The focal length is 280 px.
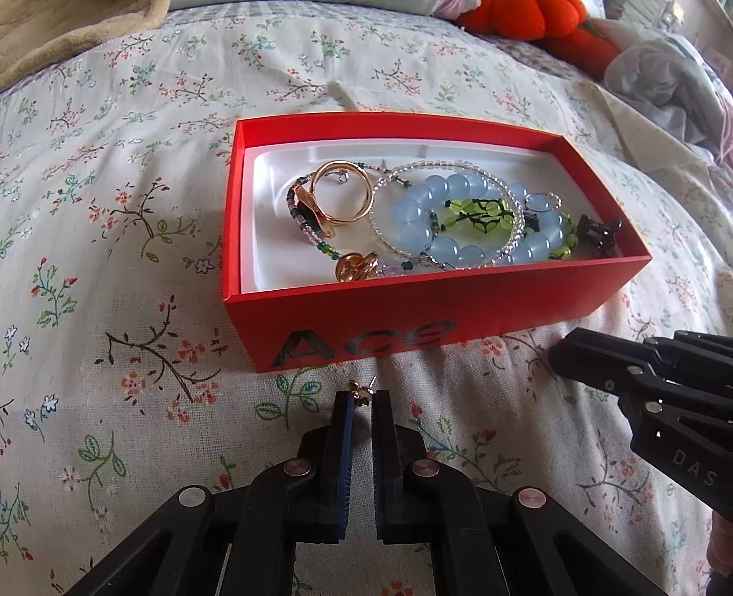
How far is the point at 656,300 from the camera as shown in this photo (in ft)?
0.621

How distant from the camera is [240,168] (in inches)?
4.57

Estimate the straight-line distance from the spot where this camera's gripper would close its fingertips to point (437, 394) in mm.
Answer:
30

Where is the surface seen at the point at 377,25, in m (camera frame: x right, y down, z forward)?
(0.013, -0.357, 0.314)

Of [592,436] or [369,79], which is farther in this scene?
[369,79]

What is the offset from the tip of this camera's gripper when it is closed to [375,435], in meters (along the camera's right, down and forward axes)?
(0.003, 0.003, -0.035)

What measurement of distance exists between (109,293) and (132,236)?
35 mm

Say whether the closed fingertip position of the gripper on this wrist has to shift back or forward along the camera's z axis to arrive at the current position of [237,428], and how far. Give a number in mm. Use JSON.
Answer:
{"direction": "back", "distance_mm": 18}

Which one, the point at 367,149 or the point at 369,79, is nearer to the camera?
the point at 367,149

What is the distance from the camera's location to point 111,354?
0.362ft

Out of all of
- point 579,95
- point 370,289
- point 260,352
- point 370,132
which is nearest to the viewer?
point 370,289

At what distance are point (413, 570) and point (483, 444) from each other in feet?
0.191

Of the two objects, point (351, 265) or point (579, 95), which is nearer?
point (351, 265)

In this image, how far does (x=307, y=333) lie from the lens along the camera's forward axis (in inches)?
4.15

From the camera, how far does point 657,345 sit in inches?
4.57

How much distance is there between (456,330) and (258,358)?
7.6 cm

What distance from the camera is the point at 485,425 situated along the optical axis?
0.422 feet

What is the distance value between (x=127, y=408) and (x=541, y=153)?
0.241 m

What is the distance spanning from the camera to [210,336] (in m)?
0.129

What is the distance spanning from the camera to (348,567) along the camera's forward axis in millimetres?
93

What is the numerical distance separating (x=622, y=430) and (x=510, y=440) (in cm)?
7.4

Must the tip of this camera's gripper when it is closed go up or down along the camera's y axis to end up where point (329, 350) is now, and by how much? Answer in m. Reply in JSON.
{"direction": "up", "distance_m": 0.020}

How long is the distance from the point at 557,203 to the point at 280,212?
12.2 centimetres

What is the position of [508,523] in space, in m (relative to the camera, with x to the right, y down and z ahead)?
(0.032, 0.049, 0.061)

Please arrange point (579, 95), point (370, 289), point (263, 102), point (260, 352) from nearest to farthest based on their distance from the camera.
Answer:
point (370, 289) < point (260, 352) < point (263, 102) < point (579, 95)

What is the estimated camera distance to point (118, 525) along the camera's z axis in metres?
0.080

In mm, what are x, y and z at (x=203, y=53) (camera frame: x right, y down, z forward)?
(-174, -270, 248)
